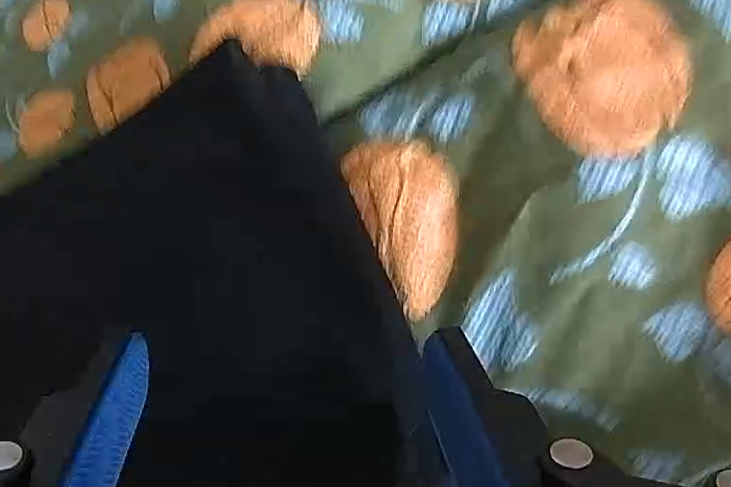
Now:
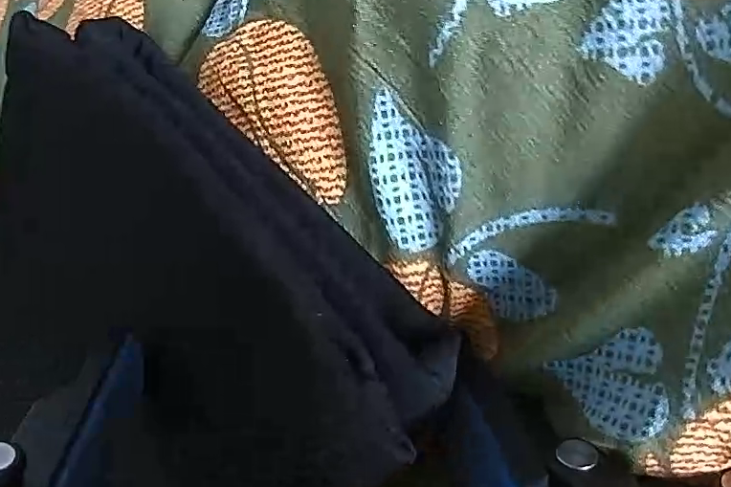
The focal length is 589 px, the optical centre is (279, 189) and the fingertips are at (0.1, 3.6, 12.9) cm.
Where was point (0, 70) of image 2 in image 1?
out of view
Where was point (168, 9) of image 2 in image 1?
[335, 80]
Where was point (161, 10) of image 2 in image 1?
[328, 77]
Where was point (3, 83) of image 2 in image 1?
[106, 17]
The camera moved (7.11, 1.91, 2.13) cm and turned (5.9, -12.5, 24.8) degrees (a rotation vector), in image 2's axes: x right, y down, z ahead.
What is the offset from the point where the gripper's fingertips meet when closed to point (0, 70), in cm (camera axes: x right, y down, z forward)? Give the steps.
Match in image 1: out of view, so can't triangulate
Depth by eye ≈ 22.6 cm
Right of the camera ≈ -11.8 cm
Down from the camera ≈ -5.1 cm
Offset = (right, down, depth) - fingertips = (-11.8, -5.1, 22.6) - (0.1, 3.6, 12.9) = (-11.9, -8.7, 9.7) cm
Would the fingertips close on that exact spot? no
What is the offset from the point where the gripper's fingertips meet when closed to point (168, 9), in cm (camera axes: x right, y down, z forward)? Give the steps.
Match in image 1: (335, 80)
Lens distortion: small
Corrected for the turn = (335, 80) rotated by (-5.9, 12.5, -24.8) degrees = (423, 96)
Parallax in x = 423 - 168 = 255 px
Pixels from centre = 423 - 279 = 144 px
Depth = (focal length · move right - pixels from centre · move ahead) / parallax = (589 · 7.11 - 144 · 2.13) / 255 = (4187.79 - 306.72) / 255 = 3881.07 / 255 = 15.2 cm
Right of the camera ≈ -3.0 cm
Down from the camera ≈ -4.9 cm
Offset = (right, down, depth) - fingertips = (-3.0, -4.9, 15.2) - (0.1, 3.6, 12.9) = (-3.1, -8.5, 2.3) cm
Would the fingertips close on that exact spot? no
